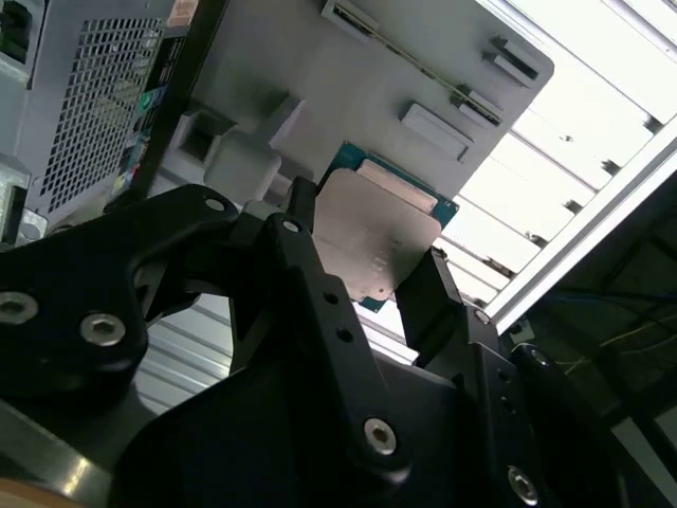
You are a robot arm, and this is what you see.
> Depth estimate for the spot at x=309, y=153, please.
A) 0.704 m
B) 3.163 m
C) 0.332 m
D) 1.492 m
C
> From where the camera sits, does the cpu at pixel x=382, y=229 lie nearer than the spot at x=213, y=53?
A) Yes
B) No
A
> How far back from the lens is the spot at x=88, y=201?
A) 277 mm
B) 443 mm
A
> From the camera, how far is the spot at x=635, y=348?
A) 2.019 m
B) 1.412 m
B
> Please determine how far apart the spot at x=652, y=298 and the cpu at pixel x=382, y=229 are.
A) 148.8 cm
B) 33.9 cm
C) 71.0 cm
A
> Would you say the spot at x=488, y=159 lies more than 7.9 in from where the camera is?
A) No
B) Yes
B
